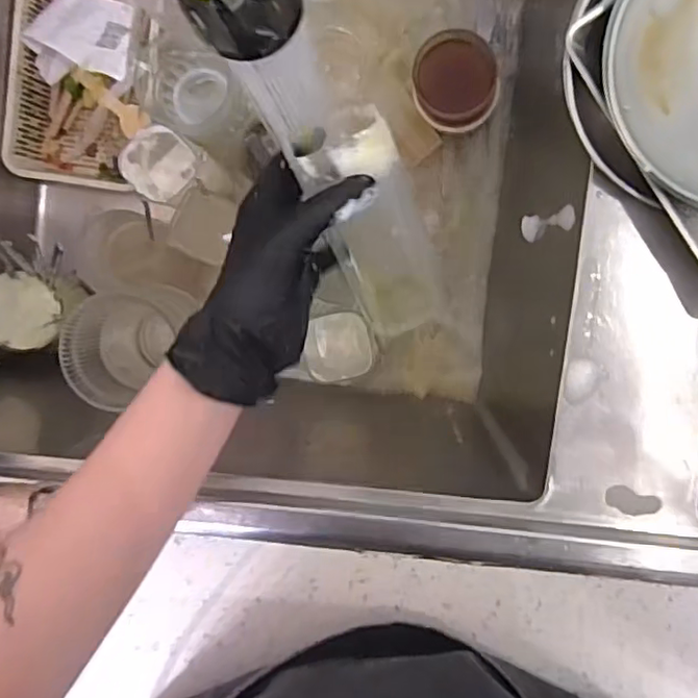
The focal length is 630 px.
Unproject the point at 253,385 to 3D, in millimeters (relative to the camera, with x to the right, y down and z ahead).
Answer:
(-50, 19, 349)

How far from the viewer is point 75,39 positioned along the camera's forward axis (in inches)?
23.82

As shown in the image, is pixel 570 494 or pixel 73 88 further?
pixel 73 88

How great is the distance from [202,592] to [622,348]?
30.6cm

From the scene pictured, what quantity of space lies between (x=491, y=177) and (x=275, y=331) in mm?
394

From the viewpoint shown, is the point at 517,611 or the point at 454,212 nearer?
the point at 517,611

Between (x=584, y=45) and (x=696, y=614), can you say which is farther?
(x=696, y=614)

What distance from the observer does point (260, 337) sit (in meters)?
0.344

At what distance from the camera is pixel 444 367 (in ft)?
2.186

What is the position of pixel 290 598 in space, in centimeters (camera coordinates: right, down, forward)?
(-3.5, 15.6, 41.2)

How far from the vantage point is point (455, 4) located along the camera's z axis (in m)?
0.620

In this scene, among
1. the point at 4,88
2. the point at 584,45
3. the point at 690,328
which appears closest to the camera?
the point at 584,45

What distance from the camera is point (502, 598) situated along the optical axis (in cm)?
40.2

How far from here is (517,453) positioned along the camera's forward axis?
474mm

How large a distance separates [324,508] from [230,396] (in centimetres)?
11.0

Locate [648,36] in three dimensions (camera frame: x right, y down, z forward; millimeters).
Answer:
(173, -180, 337)

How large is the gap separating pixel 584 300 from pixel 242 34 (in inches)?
9.95

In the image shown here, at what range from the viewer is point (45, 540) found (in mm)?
304

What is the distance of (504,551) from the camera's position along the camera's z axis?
0.397m

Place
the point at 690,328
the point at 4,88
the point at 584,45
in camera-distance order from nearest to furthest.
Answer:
the point at 584,45 < the point at 690,328 < the point at 4,88

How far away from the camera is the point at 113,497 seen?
0.313m

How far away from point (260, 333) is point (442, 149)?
38.9cm

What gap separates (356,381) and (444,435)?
146 mm
